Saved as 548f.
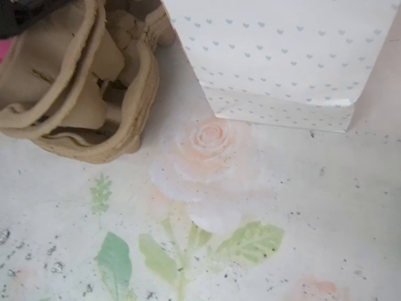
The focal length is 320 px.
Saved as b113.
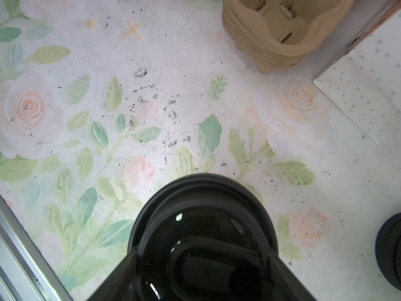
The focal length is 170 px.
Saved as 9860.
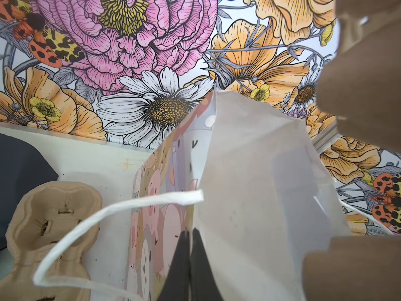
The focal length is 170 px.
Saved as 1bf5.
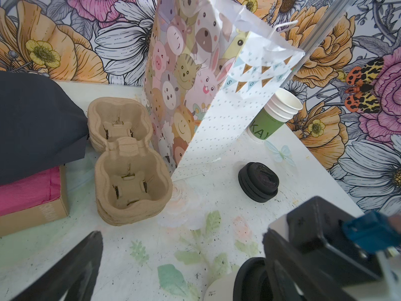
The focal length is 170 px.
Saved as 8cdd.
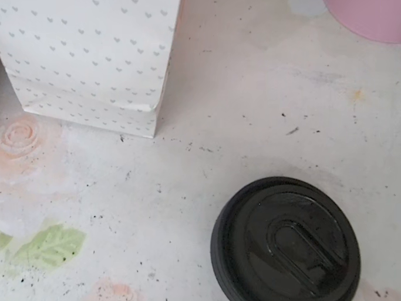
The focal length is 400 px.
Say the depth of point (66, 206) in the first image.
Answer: The depth is 12.0 inches.
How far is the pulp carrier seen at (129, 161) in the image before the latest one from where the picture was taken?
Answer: I'd estimate 10.4 inches.
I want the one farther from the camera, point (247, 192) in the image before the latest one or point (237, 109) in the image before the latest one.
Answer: Point (247, 192) in the image before the latest one lies farther out.
